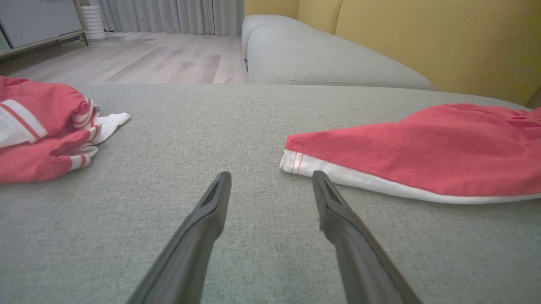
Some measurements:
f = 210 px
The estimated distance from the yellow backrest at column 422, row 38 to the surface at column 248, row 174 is 0.94 meters.
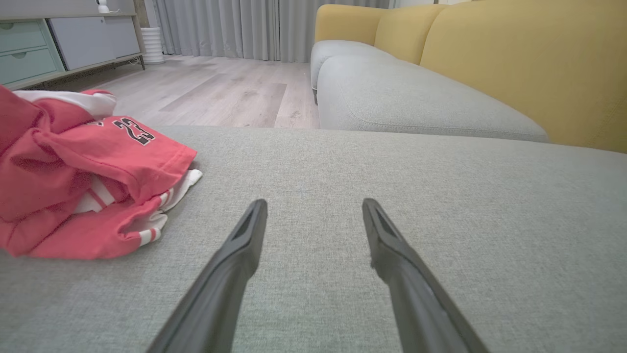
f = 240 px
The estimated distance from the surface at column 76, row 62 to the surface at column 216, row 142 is 2.15 meters.
